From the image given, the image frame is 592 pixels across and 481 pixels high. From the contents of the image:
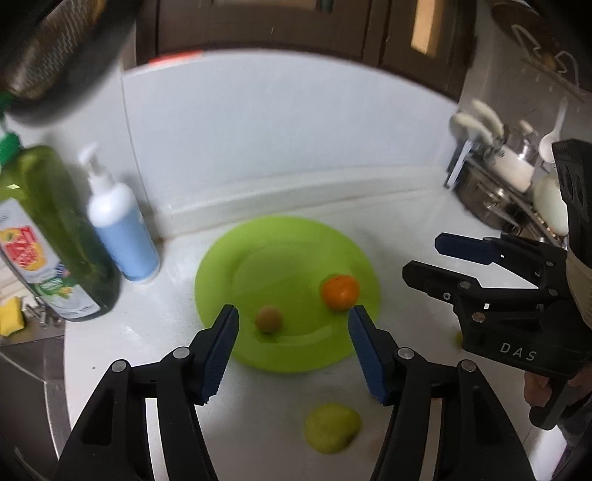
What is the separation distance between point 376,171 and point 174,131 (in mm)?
370

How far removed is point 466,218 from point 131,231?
672 mm

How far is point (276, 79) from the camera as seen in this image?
0.749 ft

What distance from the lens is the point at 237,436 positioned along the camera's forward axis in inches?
6.17

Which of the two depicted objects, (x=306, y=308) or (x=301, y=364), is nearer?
(x=301, y=364)

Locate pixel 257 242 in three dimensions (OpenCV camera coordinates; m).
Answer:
(-0.049, -0.011, 0.312)

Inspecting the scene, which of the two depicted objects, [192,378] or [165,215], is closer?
[192,378]

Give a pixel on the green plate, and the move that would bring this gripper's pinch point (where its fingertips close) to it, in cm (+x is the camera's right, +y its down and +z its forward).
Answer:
(259, 237), offset (-4.7, -5.4, 18.6)

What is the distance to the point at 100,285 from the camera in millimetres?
197

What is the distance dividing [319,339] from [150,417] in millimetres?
205

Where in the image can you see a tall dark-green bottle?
(56, 229)

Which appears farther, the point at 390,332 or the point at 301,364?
the point at 390,332

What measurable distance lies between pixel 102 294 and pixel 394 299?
378 mm

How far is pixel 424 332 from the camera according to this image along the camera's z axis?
0.812 ft

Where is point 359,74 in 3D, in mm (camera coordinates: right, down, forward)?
(99, -265, 255)

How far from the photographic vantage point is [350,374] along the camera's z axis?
0.210 metres

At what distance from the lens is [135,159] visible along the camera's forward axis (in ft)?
0.731

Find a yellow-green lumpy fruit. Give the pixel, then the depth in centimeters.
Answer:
(332, 427), 13.7 centimeters

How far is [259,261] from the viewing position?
0.297 meters

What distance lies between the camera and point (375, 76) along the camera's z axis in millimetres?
263

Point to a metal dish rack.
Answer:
(496,196)
